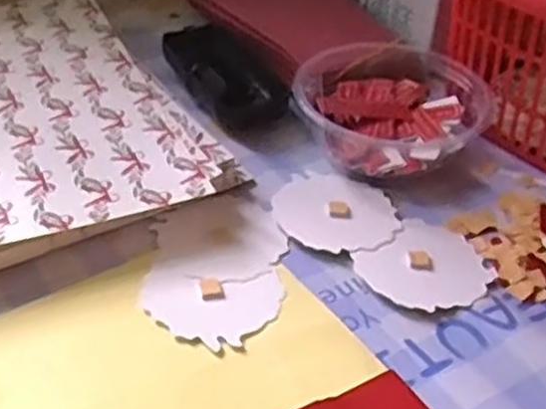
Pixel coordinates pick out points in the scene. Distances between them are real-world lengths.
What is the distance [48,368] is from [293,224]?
0.153 m

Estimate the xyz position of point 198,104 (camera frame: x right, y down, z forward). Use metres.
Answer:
(-0.050, -0.067, 0.509)

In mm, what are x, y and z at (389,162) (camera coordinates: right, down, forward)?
(67, -24, 445)

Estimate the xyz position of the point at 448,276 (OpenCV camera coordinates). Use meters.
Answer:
(0.090, 0.037, 0.396)

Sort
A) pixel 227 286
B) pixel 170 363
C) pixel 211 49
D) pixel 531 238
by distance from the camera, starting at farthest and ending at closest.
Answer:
pixel 211 49 > pixel 531 238 > pixel 227 286 > pixel 170 363

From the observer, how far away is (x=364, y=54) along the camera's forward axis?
19.87 inches

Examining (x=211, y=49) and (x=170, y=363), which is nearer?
(x=170, y=363)

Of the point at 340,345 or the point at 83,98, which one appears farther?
the point at 83,98

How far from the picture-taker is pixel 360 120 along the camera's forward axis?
18.49 inches

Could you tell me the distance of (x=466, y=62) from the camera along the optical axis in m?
0.483

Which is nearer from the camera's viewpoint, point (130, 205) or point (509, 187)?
point (130, 205)

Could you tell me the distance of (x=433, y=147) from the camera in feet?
1.466

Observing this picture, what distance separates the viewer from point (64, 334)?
0.353m

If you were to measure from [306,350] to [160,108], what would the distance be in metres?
0.188

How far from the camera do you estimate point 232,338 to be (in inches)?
14.07

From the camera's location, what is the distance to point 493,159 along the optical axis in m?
0.485

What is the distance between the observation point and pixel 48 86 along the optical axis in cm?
47.8

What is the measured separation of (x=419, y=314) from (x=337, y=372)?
0.056 meters

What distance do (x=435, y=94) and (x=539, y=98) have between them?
89 mm

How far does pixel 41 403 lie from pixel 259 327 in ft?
0.347

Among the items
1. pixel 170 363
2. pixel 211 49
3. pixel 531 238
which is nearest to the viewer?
pixel 170 363

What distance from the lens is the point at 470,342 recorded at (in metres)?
0.364

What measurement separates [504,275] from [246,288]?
0.134 metres
